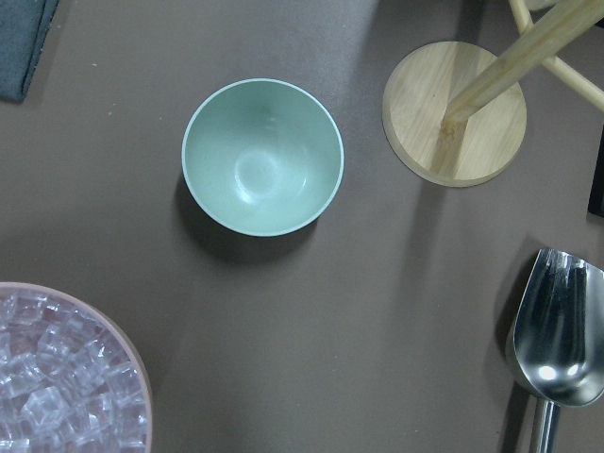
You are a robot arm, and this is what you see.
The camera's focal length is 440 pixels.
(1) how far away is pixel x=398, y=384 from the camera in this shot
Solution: 40.6 centimeters.
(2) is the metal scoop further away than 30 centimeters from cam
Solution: Yep.
